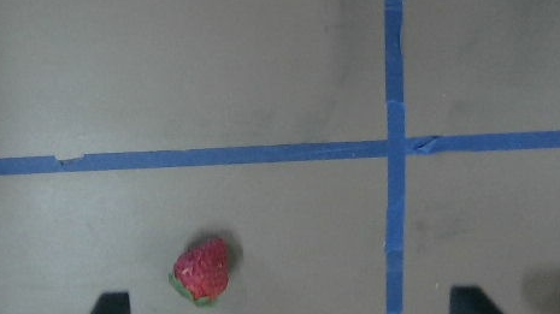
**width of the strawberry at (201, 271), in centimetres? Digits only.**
3.5

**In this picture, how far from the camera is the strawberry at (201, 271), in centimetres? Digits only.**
29.6

